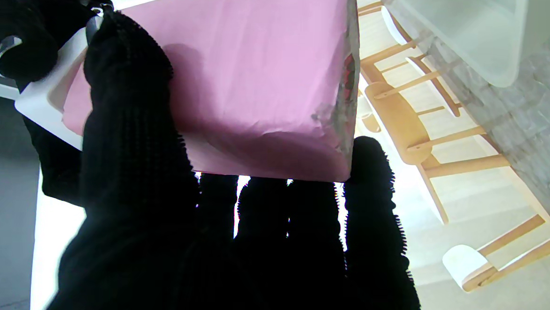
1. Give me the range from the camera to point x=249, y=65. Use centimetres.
About 9.4 centimetres.
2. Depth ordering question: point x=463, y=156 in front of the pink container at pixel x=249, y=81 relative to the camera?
No.
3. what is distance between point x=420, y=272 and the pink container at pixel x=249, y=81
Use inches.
About 14.6 inches.
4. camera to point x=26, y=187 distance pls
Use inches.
About 80.5 inches.
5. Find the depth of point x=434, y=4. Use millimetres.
About 292 millimetres.
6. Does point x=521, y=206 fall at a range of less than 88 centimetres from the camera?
Yes.
